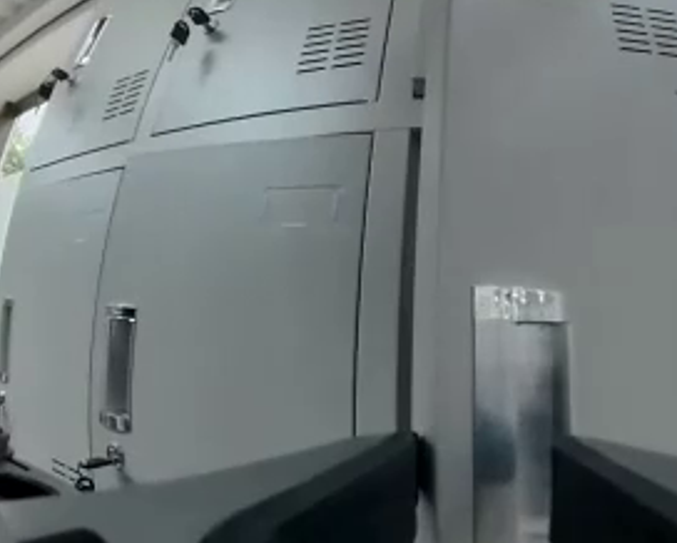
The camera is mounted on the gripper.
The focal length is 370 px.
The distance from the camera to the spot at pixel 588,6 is 0.235 m.
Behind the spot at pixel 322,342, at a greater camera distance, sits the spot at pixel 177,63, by 0.153 m.
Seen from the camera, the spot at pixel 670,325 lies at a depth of 0.163 m.
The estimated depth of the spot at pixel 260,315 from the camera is 0.302 m.
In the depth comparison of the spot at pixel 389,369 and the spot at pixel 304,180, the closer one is the spot at pixel 389,369.
